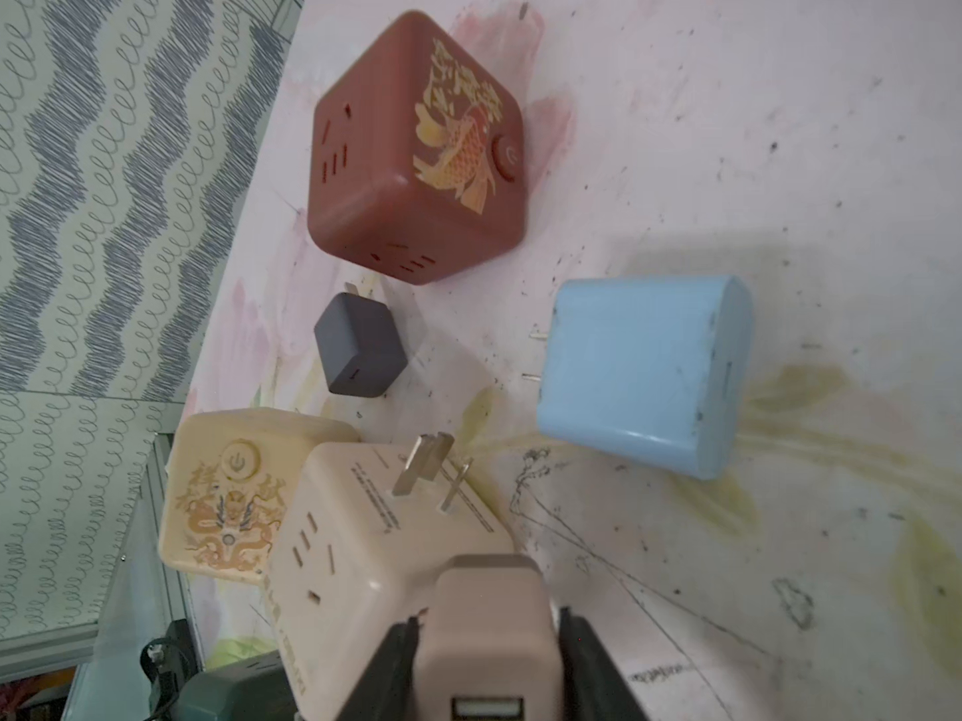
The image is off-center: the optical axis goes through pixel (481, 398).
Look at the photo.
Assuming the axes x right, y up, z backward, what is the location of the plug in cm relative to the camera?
0.1, -4.4, -8.0
